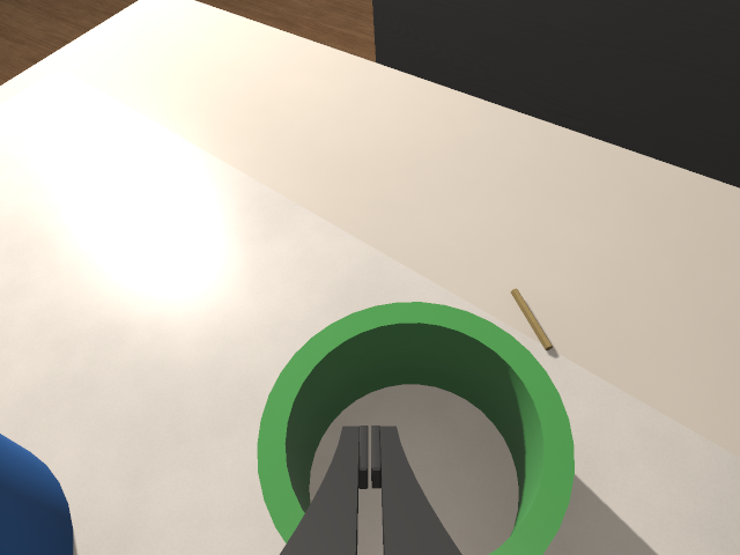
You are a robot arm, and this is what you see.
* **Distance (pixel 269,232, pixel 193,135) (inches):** 3.8
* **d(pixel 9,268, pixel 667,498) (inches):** 12.0
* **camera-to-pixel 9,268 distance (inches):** 10.9
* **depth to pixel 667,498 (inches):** 7.7
